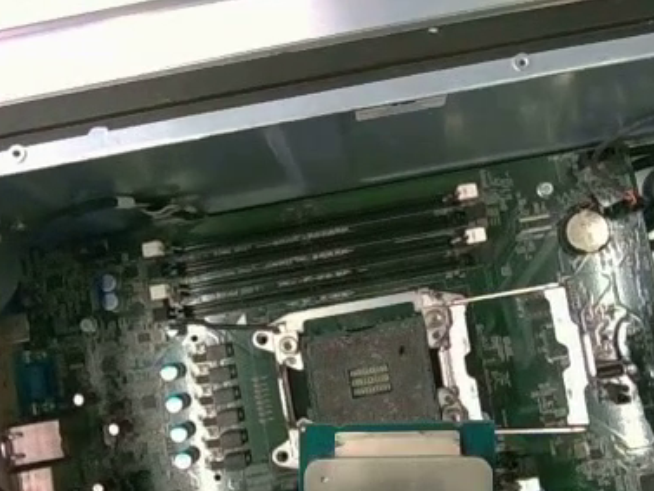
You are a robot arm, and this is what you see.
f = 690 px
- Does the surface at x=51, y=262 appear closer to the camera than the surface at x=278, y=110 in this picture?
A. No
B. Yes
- A
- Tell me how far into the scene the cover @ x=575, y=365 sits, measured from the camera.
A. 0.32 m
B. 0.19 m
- A
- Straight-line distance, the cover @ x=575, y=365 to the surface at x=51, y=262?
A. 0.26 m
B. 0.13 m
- A
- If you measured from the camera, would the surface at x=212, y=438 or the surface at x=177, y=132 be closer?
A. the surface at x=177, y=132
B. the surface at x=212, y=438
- A
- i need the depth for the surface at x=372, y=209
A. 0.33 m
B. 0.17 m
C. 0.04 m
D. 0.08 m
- A
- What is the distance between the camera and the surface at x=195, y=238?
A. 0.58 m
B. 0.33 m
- B
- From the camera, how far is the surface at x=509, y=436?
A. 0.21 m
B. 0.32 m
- B
